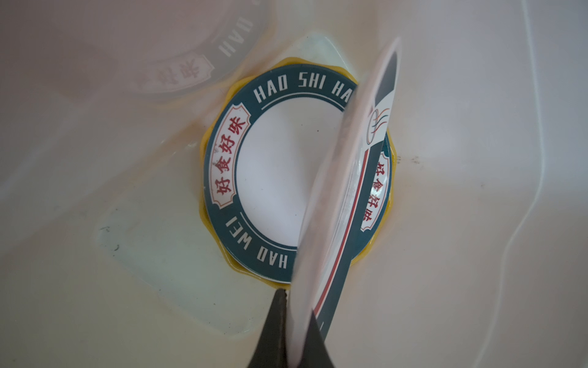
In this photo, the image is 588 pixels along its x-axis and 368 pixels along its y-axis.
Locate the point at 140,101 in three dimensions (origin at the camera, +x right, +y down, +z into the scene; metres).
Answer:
(-0.116, -0.057, 0.160)

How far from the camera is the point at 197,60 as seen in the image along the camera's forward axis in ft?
0.558

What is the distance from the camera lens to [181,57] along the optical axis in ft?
0.544

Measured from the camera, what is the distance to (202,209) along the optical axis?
179 mm

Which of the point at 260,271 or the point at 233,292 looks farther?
the point at 233,292

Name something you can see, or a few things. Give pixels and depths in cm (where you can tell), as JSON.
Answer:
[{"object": "edge-on plate", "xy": [344, 191]}, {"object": "flat plate", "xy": [273, 166], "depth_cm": 18.1}]

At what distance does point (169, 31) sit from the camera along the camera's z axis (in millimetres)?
160

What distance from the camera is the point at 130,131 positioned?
0.160 metres

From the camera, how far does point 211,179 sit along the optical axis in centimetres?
16.1

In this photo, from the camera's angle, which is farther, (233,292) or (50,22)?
(233,292)

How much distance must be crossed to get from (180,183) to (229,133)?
0.206 feet

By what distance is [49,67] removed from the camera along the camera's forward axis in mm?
136

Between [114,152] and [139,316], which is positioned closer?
[114,152]

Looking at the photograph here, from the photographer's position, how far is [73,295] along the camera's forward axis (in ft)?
0.536

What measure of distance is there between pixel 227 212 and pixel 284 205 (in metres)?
0.051

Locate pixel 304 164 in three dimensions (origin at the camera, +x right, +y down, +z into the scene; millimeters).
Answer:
(14, -13, 192)

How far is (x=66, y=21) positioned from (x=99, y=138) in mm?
71

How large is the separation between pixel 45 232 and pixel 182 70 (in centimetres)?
15.2
